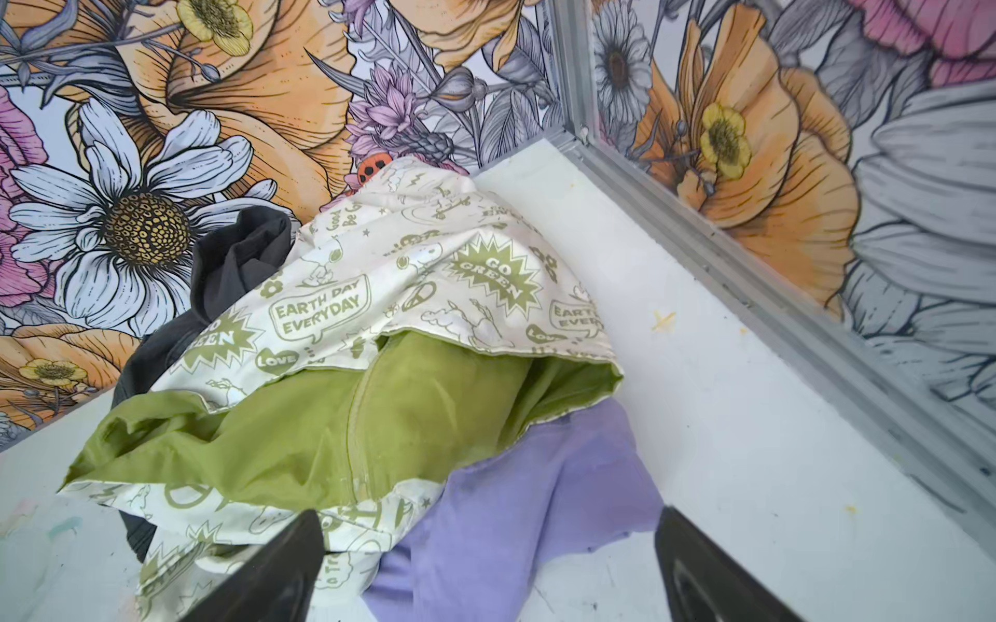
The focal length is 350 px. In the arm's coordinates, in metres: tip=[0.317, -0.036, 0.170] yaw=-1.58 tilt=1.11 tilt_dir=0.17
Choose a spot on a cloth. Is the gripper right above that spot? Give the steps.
Cloth: at (538, 485)
Where the gripper would land: (560, 559)
Gap right in the image ~ -0.004 m
Gap up in the image ~ 0.032 m
Image right, in the arm's axes = (cos(yaw), sin(yaw)) = (cos(-1.58), sin(-1.58)) = (-0.009, -1.000)
Image up, in the arm's axes = (-sin(yaw), cos(yaw)) = (1.000, -0.009)
Move = gap right * image right + gap up * image up = -0.004 * (-0.009, -1.000) + 0.032 * (1.000, -0.009) = (0.032, 0.004) m
Goal = tip + move = (0.317, -0.036) + (0.032, 0.004) = (0.349, -0.032) m
Distance to move = sqrt(0.032**2 + 0.004**2) = 0.032 m
Lined up (within 0.02 m)? 0.032 >= 0.02, so no
